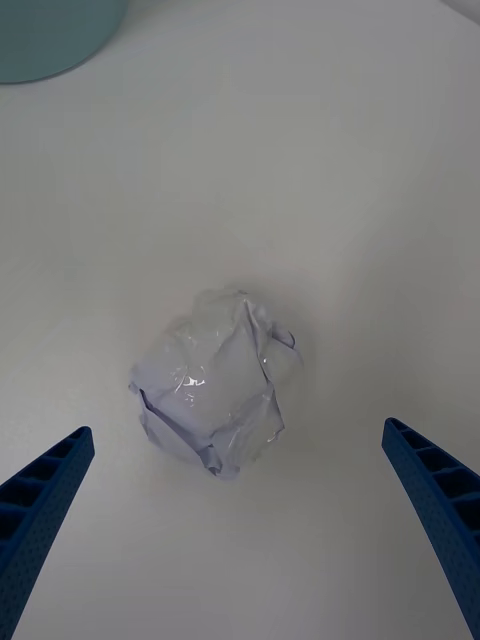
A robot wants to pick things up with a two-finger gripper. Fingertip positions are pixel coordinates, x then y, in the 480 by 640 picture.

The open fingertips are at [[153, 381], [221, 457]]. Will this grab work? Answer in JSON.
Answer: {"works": false, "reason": "too_narrow"}

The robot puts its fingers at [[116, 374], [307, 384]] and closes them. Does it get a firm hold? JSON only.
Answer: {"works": true}

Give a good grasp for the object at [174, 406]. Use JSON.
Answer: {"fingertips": [[202, 484], [236, 289]]}

